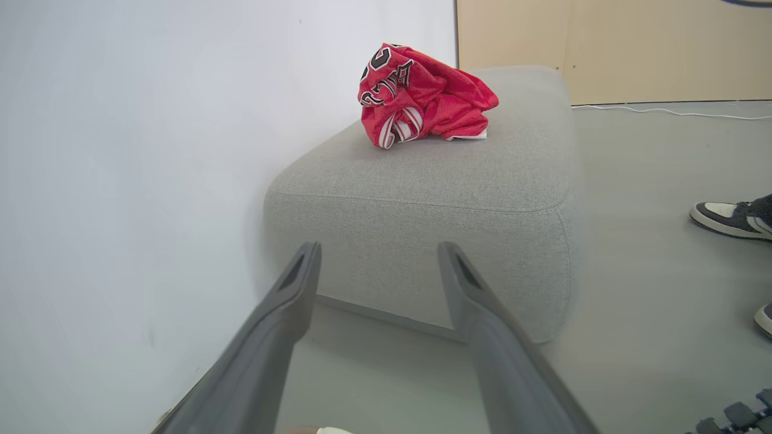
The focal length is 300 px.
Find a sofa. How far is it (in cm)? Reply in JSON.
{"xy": [435, 199], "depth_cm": 39.4}
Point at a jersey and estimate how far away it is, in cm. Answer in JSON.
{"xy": [421, 97], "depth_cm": 45.7}
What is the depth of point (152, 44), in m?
0.411
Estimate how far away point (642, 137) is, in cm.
122.0
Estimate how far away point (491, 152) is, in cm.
42.8
